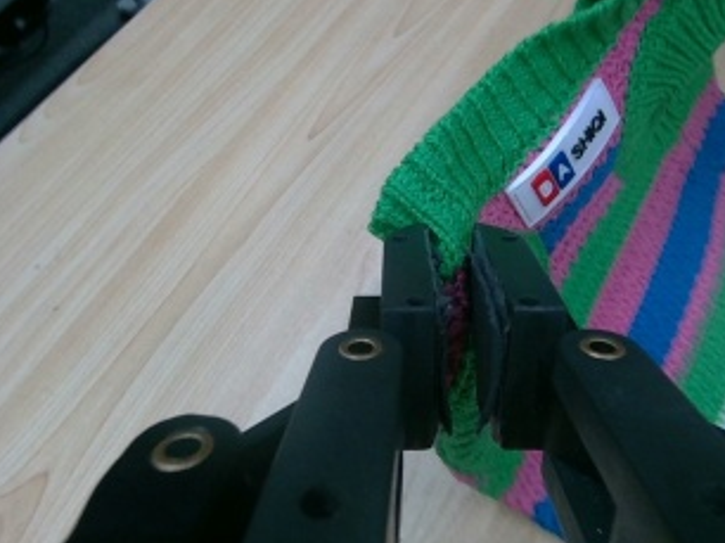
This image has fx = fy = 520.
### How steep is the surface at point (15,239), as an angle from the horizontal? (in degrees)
0°.

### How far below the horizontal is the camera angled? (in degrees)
56°.

